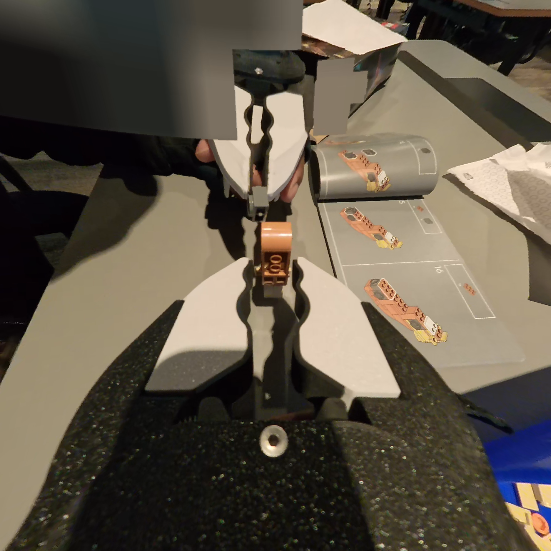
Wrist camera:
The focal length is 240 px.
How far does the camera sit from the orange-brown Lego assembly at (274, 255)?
roughly 13.0 centimeters

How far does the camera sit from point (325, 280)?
roughly 10.6 centimeters

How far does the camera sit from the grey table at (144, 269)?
roughly 21.7 centimeters

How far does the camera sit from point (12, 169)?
roughly 67.8 centimeters

